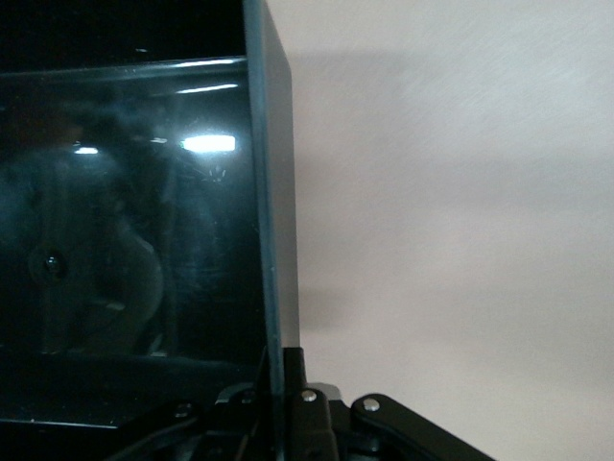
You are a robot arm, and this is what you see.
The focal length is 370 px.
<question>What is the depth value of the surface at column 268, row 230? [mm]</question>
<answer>112 millimeters</answer>
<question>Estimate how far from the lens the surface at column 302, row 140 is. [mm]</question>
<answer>220 millimeters</answer>
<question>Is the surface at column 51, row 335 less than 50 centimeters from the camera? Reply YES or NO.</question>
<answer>YES</answer>
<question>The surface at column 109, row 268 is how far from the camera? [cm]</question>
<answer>23.8 centimeters</answer>
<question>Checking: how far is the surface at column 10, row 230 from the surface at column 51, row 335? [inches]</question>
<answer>3.0 inches</answer>
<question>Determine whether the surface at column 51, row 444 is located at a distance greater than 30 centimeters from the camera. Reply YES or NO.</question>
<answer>NO</answer>
